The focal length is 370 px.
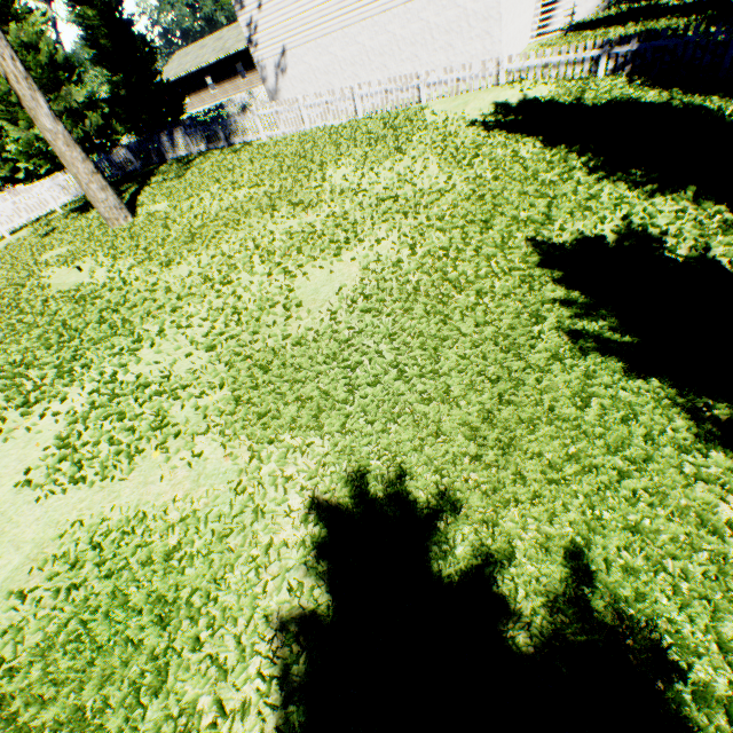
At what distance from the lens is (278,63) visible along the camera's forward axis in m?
15.6

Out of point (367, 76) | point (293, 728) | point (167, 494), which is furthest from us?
point (367, 76)

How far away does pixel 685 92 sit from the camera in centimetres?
867

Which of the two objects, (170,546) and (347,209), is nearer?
(170,546)

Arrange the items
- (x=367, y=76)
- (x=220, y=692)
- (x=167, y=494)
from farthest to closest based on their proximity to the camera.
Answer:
(x=367, y=76)
(x=167, y=494)
(x=220, y=692)

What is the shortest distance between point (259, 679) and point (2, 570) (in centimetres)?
281

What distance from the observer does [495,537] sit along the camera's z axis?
2875 mm

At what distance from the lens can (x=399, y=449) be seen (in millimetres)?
3461

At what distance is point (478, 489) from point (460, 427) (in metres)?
0.63

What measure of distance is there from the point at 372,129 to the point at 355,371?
10313 millimetres

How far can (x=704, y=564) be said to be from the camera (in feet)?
8.25

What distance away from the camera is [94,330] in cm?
629

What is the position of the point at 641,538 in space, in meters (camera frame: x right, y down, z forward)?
(2.00, 1.25, 2.66)

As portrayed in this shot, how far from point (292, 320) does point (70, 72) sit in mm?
34388

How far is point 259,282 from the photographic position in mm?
6086

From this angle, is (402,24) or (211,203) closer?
(211,203)

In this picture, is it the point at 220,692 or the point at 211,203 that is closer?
the point at 220,692

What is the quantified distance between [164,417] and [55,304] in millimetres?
5704

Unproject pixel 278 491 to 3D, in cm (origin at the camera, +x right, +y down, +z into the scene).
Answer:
(-82, 118, 344)

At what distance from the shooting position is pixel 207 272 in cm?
703

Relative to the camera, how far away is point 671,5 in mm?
13672

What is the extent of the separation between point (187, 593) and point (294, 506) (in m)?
1.05

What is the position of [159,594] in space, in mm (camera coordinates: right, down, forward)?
(-1684, 1862, 2986)
